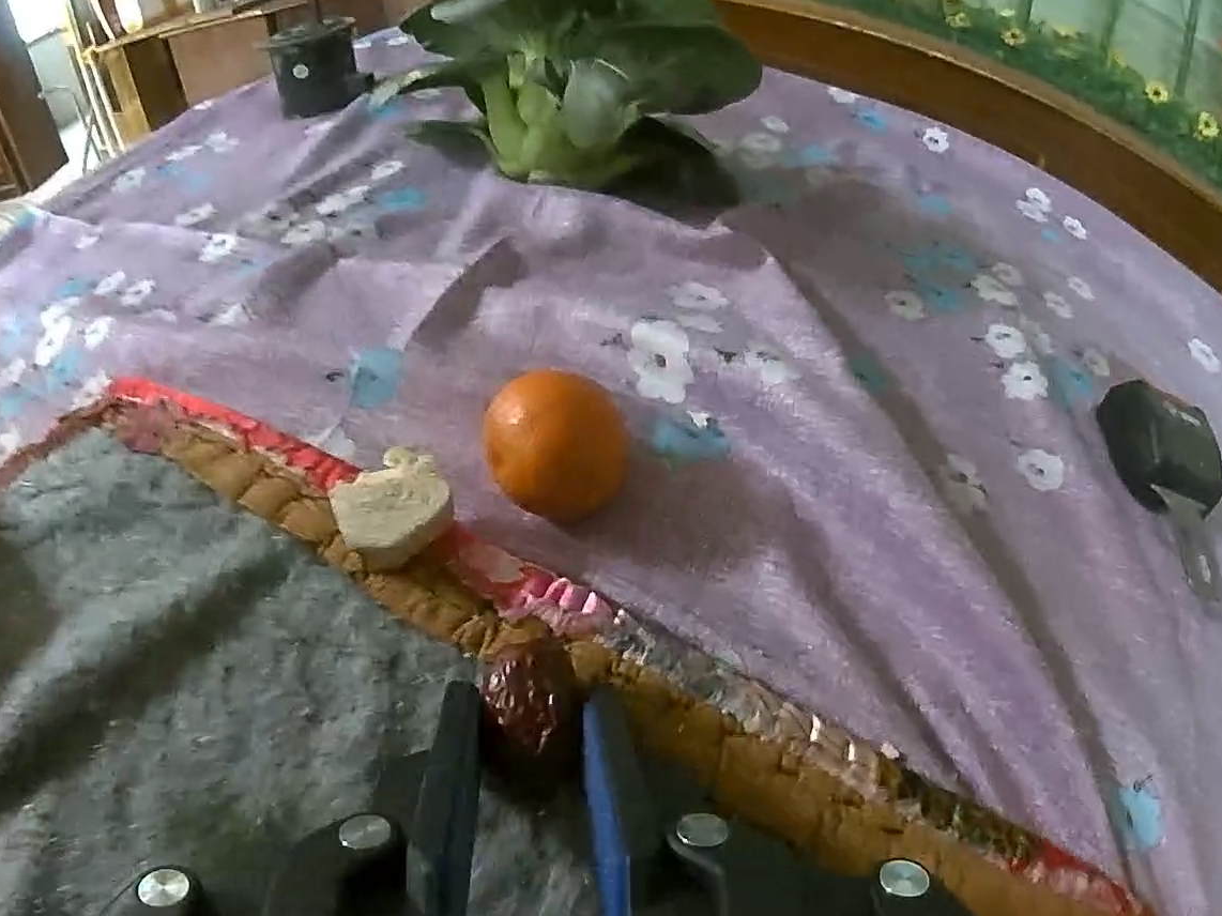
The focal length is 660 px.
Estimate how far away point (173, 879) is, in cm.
6.6
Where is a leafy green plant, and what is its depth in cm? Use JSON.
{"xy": [573, 60], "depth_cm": 20.0}
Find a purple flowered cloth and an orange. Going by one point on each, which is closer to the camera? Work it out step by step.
Purple flowered cloth: at (929, 296), depth ≈ 21.2 cm
Orange: at (554, 441), depth ≈ 14.0 cm
Comparison: 14.0 < 21.2
Closer: orange
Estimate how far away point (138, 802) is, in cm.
12.2
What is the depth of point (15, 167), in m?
2.297
